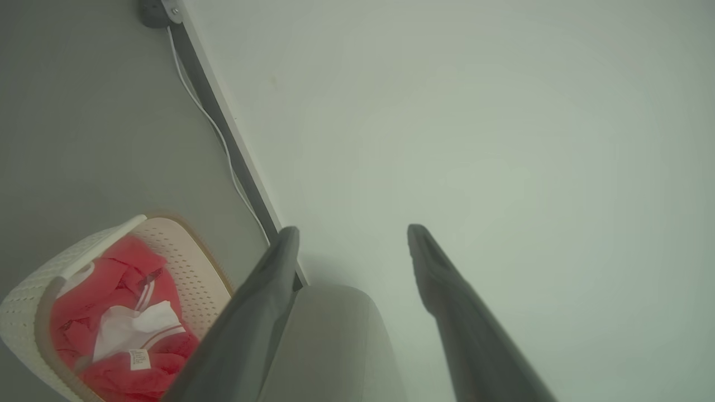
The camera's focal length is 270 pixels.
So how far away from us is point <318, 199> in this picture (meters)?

0.810 m

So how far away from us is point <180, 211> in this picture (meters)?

0.585 m

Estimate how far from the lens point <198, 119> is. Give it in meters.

0.673 m

